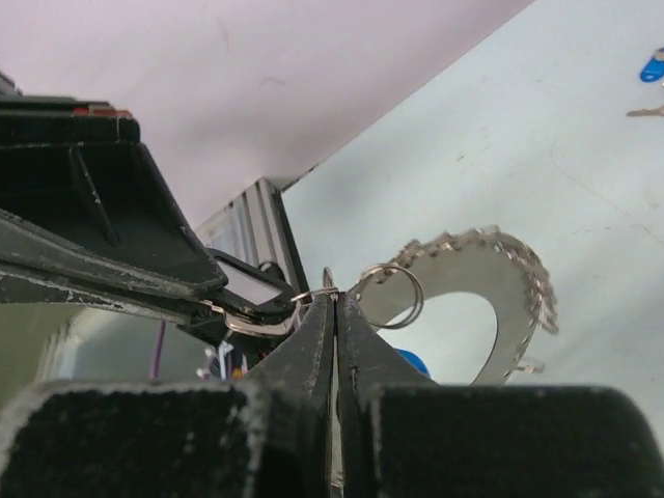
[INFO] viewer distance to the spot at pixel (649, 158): 16 inches
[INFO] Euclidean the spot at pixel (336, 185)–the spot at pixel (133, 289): 21 inches
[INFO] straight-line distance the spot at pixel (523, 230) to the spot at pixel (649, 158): 5 inches
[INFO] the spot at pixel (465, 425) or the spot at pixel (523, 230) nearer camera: The spot at pixel (465, 425)
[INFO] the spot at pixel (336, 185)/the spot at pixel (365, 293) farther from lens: The spot at pixel (336, 185)
